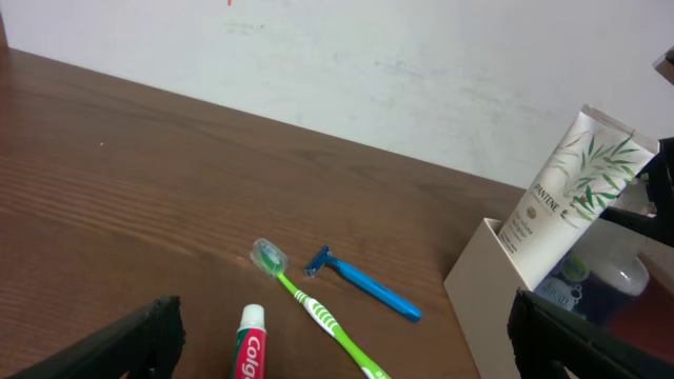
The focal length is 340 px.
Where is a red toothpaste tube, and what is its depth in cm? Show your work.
Position in the image: (251, 335)
Endpoints: (237, 341), (265, 342)
Apparent span = sqrt((265 - 237)^2 + (342 - 341)^2) = 28 px
Actual span ≈ 1.9 cm
Distance from the camera = focal length * actual span / apparent span = 340 * 1.9 / 28 = 23.1 cm
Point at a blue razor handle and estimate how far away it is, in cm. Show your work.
Position in the image: (352, 274)
Endpoints: (328, 259), (419, 317)
Apparent span = sqrt((419 - 328)^2 + (317 - 259)^2) = 108 px
Actual span ≈ 10.0 cm
Distance from the camera = focal length * actual span / apparent span = 340 * 10.0 / 108 = 31.5 cm
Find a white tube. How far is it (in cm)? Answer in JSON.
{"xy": [602, 153], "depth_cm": 23.2}
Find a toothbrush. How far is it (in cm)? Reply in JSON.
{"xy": [268, 257], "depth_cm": 31.5}
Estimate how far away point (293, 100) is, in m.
0.59
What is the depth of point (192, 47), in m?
0.55
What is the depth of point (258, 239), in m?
0.35
